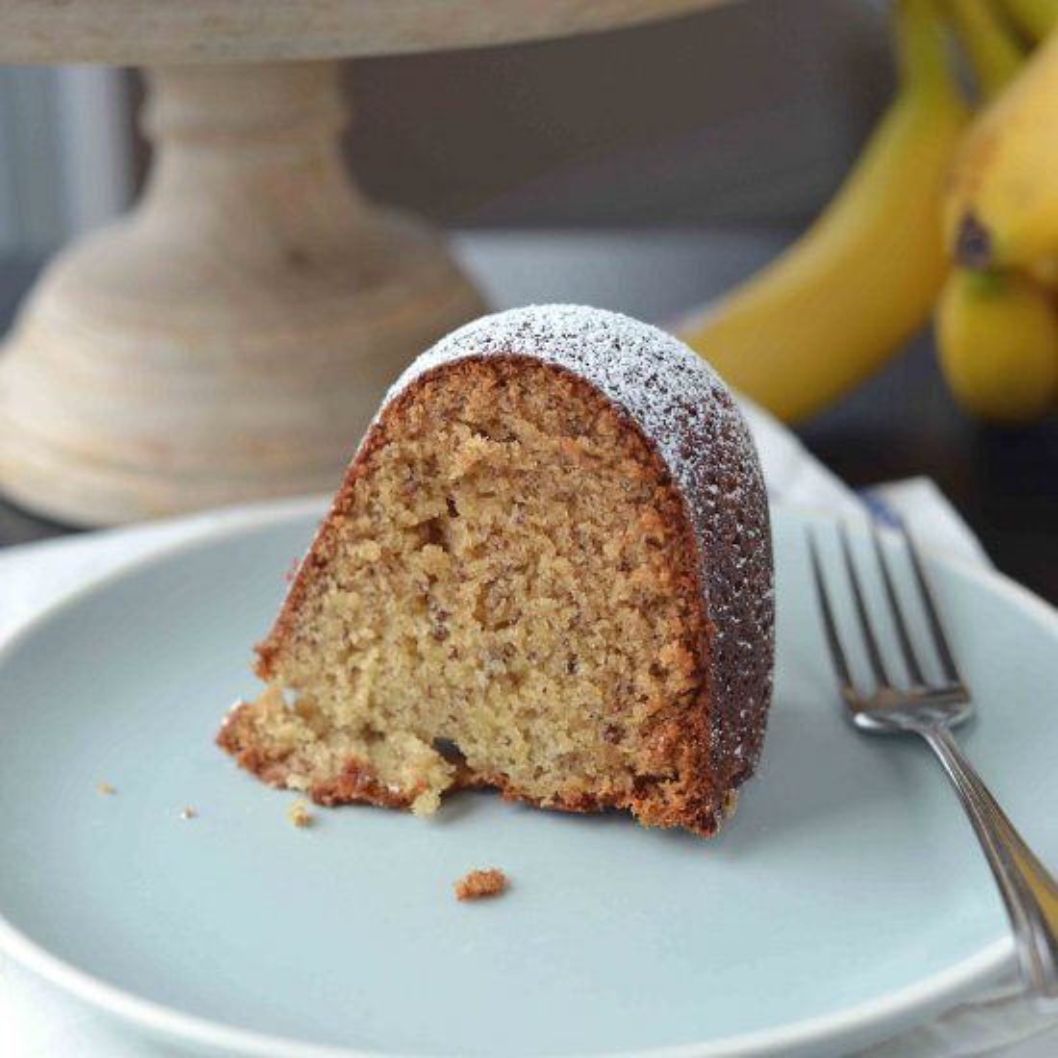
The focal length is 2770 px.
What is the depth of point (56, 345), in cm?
58.6
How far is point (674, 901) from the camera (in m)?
0.40
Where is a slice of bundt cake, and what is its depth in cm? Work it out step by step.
Location: (533, 587)
Edge pixels: (314, 799), (730, 395)
Size in pixels = sqrt((730 - 314)^2 + (799 - 395)^2) = 580 px
Real size: about 8.9 cm
Depth = focal length * real size / size in pixels = 2770 * 8.9 / 580 = 42.5 cm
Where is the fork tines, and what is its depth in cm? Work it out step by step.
Location: (893, 612)
Edge pixels: (816, 529), (928, 685)
Size in pixels = sqrt((928 - 816)^2 + (685 - 529)^2) = 192 px
Real size: about 3.2 cm
Depth = focal length * real size / size in pixels = 2770 * 3.2 / 192 = 46.2 cm
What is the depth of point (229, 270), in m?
0.58
